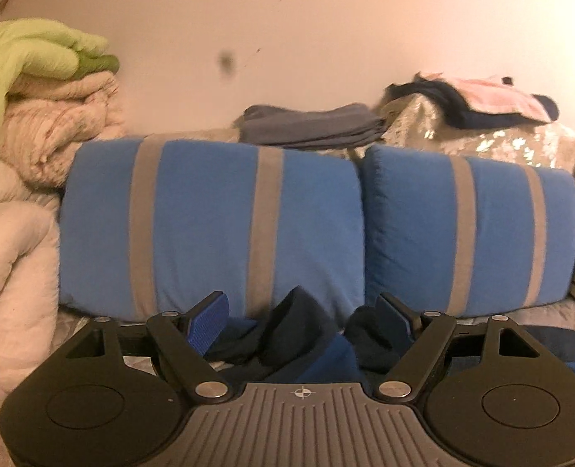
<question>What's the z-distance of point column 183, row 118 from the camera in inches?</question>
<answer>30.6 inches</answer>
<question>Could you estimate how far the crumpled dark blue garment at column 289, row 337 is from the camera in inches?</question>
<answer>16.5 inches</answer>
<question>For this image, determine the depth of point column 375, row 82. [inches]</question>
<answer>29.1 inches</answer>
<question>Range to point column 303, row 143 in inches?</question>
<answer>23.5 inches</answer>
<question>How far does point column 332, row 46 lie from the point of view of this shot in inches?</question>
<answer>27.8 inches</answer>
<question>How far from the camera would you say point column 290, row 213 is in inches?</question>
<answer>19.7 inches</answer>
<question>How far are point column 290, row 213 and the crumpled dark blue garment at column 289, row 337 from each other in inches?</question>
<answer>7.8 inches</answer>
